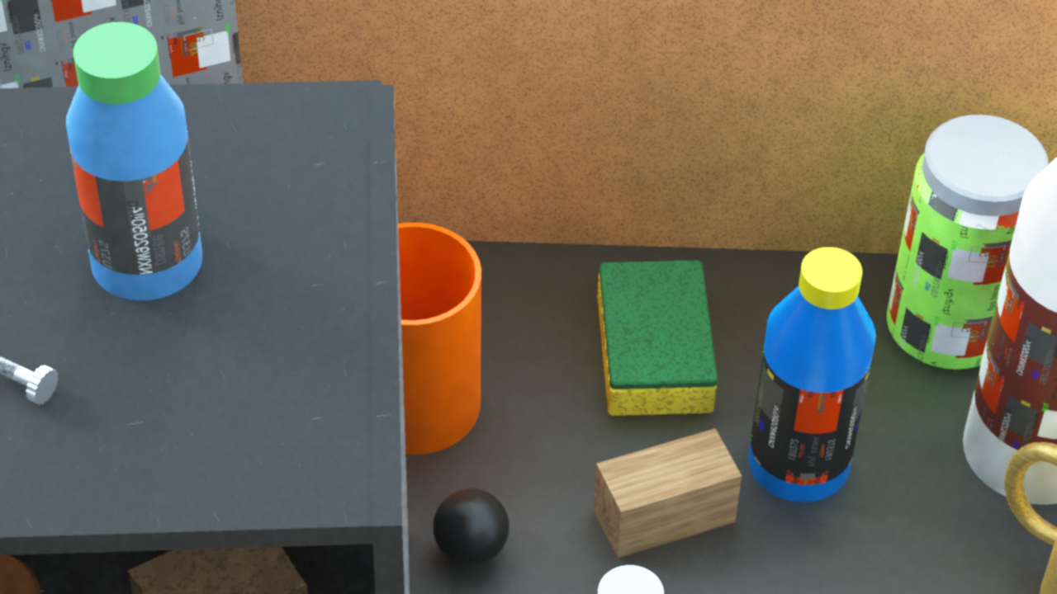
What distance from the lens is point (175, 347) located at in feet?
2.982

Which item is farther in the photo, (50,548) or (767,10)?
(767,10)

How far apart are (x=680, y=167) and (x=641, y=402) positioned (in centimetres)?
14.1

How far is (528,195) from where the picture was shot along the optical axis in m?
1.361

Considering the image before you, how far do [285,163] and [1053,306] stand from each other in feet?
1.335

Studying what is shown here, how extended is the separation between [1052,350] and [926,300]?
12.4 cm

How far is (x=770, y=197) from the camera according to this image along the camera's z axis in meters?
1.358

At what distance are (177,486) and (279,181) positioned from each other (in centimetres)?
15.9

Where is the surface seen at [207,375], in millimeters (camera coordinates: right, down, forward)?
(-122, 30, 900)

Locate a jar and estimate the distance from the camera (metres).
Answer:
(959, 237), 1.248 metres

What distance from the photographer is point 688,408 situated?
51.24 inches

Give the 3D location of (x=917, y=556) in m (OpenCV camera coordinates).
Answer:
(0.205, 0.137, 1.246)

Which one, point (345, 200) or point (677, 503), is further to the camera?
point (677, 503)

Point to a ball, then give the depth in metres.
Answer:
(471, 526), 1.209 metres

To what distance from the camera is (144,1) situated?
1162 millimetres

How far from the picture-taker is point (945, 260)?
1.265m

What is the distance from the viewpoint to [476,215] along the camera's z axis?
137.5cm

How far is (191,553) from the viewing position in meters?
1.191
